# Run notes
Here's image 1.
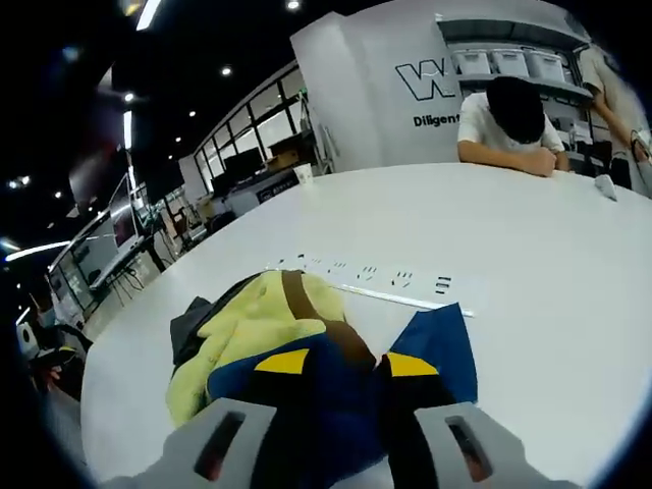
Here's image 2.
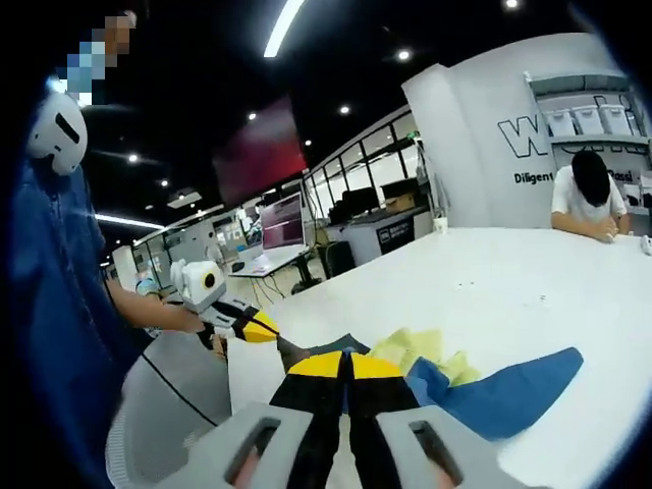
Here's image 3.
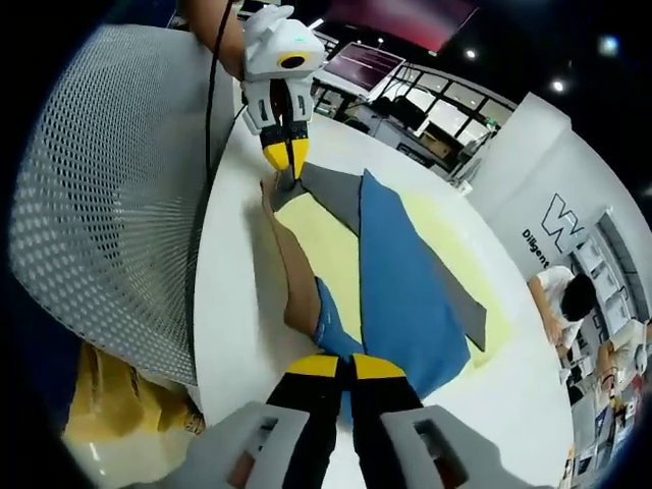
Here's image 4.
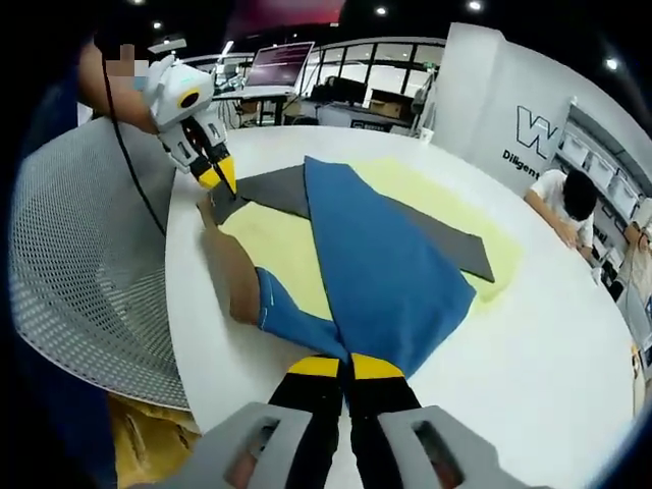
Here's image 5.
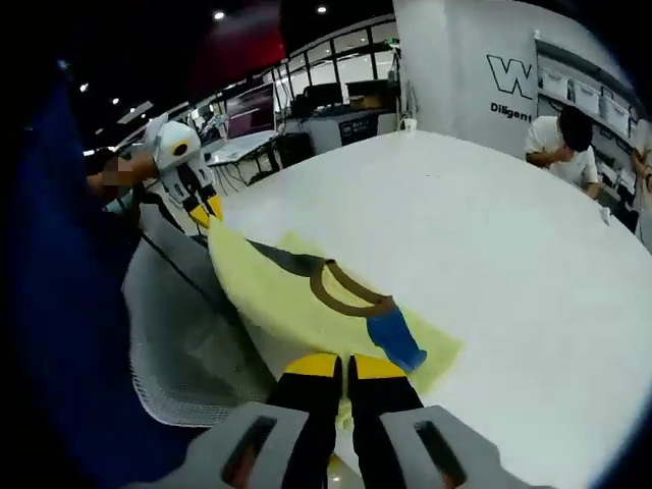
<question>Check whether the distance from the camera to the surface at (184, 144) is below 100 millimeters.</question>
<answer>no</answer>
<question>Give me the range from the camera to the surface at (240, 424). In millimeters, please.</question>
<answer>approx. 46 millimeters</answer>
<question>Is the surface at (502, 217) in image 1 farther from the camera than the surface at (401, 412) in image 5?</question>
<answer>yes</answer>
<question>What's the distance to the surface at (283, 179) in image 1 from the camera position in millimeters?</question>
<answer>approx. 2248 millimeters</answer>
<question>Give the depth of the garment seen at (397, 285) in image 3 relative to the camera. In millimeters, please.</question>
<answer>approx. 217 millimeters</answer>
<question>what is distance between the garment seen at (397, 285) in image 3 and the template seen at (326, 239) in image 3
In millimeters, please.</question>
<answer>approx. 88 millimeters</answer>
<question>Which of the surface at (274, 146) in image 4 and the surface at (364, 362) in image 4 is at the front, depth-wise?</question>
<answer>the surface at (364, 362) in image 4</answer>
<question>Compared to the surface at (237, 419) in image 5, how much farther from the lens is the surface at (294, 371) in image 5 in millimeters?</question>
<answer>approx. 37 millimeters</answer>
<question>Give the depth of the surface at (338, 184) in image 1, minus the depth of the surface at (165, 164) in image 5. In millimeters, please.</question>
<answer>500 millimeters</answer>
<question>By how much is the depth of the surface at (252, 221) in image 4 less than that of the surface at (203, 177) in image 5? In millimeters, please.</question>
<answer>43 millimeters</answer>
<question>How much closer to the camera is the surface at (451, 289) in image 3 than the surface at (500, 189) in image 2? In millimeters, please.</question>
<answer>1773 millimeters</answer>
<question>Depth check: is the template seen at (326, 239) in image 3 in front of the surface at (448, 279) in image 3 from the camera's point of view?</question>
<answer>yes</answer>
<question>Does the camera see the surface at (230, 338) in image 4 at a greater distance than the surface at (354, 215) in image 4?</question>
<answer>no</answer>
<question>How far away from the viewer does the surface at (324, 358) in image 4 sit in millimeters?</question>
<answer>approx. 101 millimeters</answer>
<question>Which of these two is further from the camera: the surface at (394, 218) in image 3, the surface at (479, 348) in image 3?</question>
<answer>the surface at (394, 218) in image 3</answer>
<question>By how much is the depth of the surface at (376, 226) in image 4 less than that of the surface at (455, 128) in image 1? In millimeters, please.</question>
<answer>1563 millimeters</answer>
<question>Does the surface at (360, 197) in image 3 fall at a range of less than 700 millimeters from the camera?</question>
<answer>yes</answer>
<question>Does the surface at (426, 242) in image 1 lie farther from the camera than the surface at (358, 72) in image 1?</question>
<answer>no</answer>
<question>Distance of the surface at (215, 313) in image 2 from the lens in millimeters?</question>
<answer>approx. 292 millimeters</answer>
